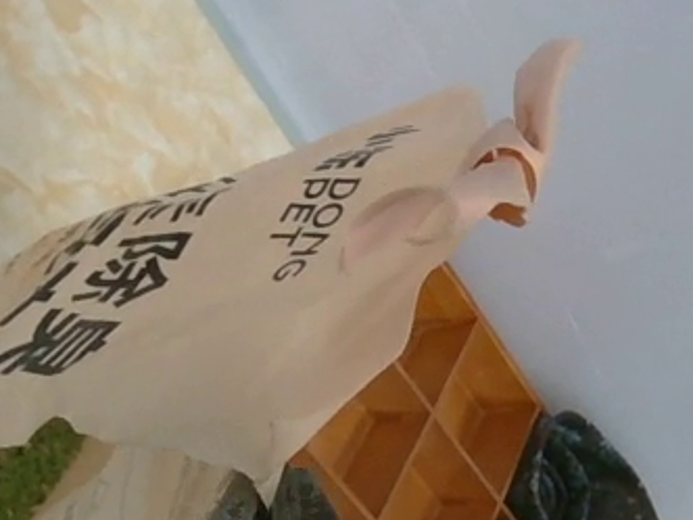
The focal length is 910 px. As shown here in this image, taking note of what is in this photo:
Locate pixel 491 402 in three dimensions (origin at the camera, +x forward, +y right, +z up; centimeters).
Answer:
(62.6, 10.0, -9.9)

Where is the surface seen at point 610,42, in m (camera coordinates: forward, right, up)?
(0.470, 0.131, 0.107)

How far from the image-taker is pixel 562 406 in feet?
2.117

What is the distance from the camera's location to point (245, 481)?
128mm

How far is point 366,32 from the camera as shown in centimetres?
52.9

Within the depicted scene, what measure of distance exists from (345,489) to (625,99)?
0.252m

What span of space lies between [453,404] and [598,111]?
214 mm

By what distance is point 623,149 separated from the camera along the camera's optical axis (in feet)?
1.650

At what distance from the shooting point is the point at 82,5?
0.472m

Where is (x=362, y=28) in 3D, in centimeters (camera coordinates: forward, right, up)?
(52.9, 0.8, 13.0)

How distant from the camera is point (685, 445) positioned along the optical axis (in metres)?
0.619

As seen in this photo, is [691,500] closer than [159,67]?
No

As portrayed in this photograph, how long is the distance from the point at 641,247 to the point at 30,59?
0.350 meters

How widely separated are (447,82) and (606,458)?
11.24 inches

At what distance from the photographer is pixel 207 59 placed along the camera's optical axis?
530 millimetres

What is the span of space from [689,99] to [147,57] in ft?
0.925

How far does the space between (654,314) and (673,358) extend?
37mm

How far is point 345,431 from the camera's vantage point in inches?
21.31

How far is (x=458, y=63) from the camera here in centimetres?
51.5
